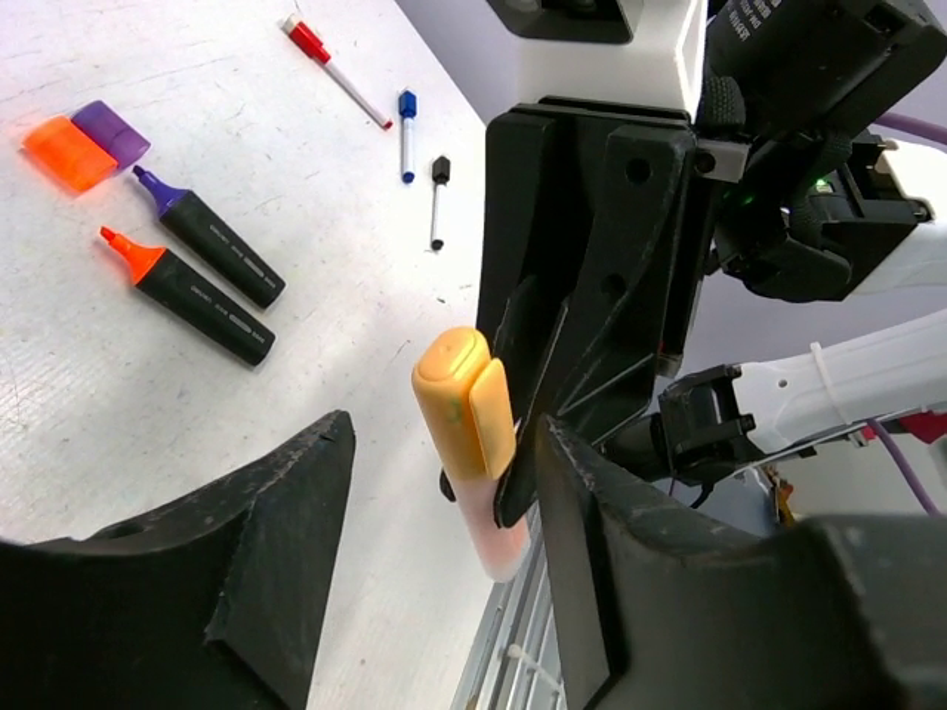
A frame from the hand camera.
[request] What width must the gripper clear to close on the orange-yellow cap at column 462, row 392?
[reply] roughly 22 mm
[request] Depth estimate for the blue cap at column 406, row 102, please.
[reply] roughly 531 mm
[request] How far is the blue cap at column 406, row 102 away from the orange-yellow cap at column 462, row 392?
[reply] roughly 464 mm
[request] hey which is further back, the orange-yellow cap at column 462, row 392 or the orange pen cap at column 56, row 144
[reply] the orange pen cap
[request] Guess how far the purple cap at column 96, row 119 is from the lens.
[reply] roughly 296 mm
